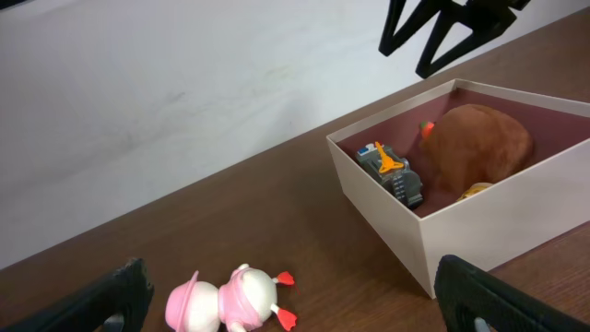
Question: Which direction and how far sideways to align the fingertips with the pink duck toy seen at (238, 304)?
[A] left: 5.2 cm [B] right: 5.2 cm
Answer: A

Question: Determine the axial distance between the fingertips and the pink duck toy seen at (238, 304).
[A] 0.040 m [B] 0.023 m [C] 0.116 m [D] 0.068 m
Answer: C

